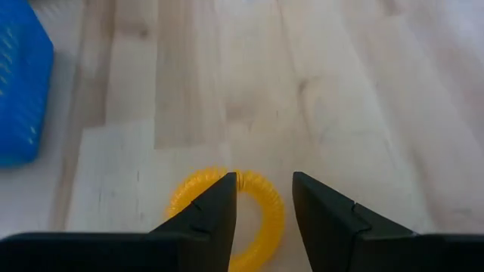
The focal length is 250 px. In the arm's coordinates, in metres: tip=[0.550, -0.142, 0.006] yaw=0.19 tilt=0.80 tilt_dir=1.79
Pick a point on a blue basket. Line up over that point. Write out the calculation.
Blue basket: pixel (26, 44)
Going straight down, the gripper lands at: (265, 188)
Gap right in the picture: about -0.132 m
Gap up in the picture: about 0.077 m
Picture right, in the arm's axes = (cos(yaw), sin(yaw)) = (cos(0.19), sin(0.19)) = (0.982, 0.189)
Picture up, in the arm's axes = (-sin(yaw), cos(yaw)) = (-0.189, 0.982)
Move = gap right * picture right + gap up * picture up = -0.132 * (0.982, 0.189) + 0.077 * (-0.189, 0.982) = (-0.144, 0.051) m
Goal = tip + move = (0.550, -0.142) + (-0.144, 0.051) = (0.406, -0.091) m
Length of the move = sqrt((-0.144)^2 + 0.051^2) = 0.153 m
Lined up already (within 0.02 m)? 0.153 >= 0.02, so no
